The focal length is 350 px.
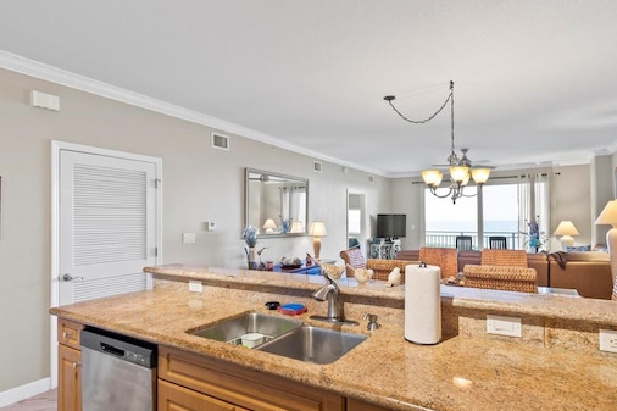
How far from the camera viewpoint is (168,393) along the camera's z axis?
1558 mm

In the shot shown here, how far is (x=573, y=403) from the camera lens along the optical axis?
3.08ft

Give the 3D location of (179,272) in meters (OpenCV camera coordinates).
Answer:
(-0.91, 0.48, 2.52)

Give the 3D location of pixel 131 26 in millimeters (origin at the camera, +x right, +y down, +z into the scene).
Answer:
(-1157, -1168, 2413)

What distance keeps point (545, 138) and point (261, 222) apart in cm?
458

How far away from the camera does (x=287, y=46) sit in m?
2.65

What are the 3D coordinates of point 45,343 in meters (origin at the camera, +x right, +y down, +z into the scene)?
(-2.18, 1.15, 2.97)

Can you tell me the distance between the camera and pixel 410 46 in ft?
8.55

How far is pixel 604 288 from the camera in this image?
421 cm

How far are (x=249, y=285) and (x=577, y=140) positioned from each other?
19.6 feet

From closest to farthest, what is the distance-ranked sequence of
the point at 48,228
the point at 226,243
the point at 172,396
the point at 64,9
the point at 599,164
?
1. the point at 172,396
2. the point at 64,9
3. the point at 48,228
4. the point at 226,243
5. the point at 599,164

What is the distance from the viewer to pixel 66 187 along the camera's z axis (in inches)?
124

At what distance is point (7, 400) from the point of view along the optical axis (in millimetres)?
2753

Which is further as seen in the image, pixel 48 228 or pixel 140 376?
pixel 48 228

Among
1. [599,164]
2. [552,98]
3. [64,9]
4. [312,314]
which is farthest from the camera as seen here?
[599,164]

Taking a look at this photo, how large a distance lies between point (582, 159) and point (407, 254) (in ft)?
15.9

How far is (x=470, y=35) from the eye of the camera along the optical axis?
7.97ft

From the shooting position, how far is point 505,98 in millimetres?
3639

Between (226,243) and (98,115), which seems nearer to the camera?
(98,115)

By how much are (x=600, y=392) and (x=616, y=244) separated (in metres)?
3.94

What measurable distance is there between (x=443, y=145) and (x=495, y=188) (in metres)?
3.33

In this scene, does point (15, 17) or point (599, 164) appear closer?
point (15, 17)

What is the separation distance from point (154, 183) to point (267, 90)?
1.56 meters
